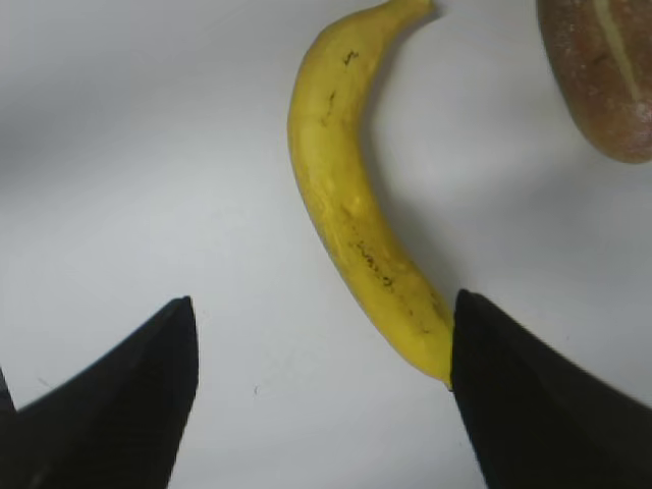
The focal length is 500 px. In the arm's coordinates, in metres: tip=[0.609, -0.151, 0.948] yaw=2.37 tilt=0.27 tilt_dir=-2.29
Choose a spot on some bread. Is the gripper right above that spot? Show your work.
Bread: at (601, 71)
Spot straight below the gripper: (323, 240)
Error right in the image ≈ 0.117 m
Error up in the image ≈ 0.075 m
Image right, in the arm's axes = (cos(yaw), sin(yaw)) = (cos(2.37), sin(2.37)) = (-0.717, 0.697)
Image up, in the arm's axes = (-sin(yaw), cos(yaw)) = (-0.697, -0.717)
Move = error right × image right + error up × image up = 0.117 × (-0.717, 0.697) + 0.075 × (-0.697, -0.717) = (-0.136, 0.028) m
New position = tip + move = (0.609, -0.151) + (-0.136, 0.028) = (0.473, -0.123) m
Distance to move = √((-0.136)² + 0.028²) = 0.139 m
Lined up (within 0.02 m)? 0.139 ≥ 0.02, so no
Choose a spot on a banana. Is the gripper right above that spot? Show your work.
Banana: at (351, 204)
Spot straight below the gripper: (323, 240)
Error right in the image ≈ 0.014 m
Error up in the image ≈ 0.017 m
Image right, in the arm's axes = (cos(yaw), sin(yaw)) = (cos(2.37), sin(2.37)) = (-0.717, 0.697)
Image up, in the arm's axes = (-sin(yaw), cos(yaw)) = (-0.697, -0.717)
Move = error right × image right + error up × image up = 0.014 × (-0.717, 0.697) + 0.017 × (-0.697, -0.717) = (-0.022, -0.002) m
New position = tip + move = (0.609, -0.151) + (-0.022, -0.002) = (0.587, -0.153) m
Distance to move = √((-0.022)² + (-0.002)²) = 0.022 m
Lined up (within 0.02 m)? 0.022 ≥ 0.02, so no
